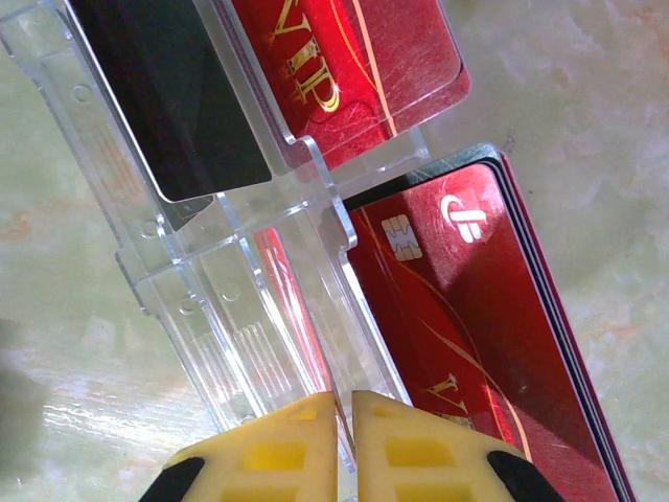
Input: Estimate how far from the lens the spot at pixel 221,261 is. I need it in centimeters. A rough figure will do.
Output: I'd estimate 18 centimeters.
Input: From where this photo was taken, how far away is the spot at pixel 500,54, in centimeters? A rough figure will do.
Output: Roughly 19 centimeters.
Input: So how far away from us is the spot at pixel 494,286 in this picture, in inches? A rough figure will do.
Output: 3 inches from the camera.
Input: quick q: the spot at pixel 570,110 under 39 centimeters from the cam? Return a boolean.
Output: True
